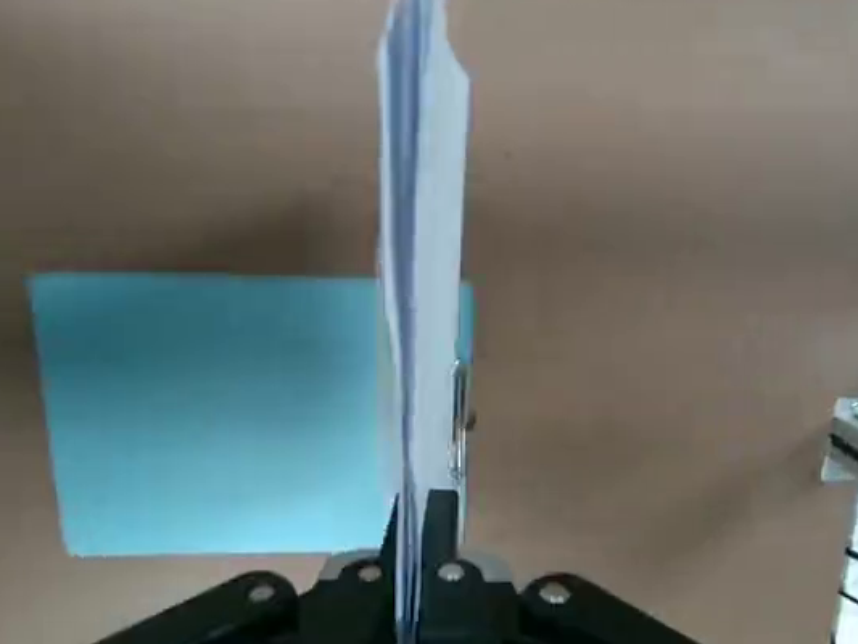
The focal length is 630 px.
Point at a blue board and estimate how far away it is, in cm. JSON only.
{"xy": [211, 400], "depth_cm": 46.1}
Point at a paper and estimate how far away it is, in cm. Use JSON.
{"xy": [422, 82], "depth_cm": 11.2}
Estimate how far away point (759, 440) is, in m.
0.515
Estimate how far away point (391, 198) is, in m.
0.105
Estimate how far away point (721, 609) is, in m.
0.552
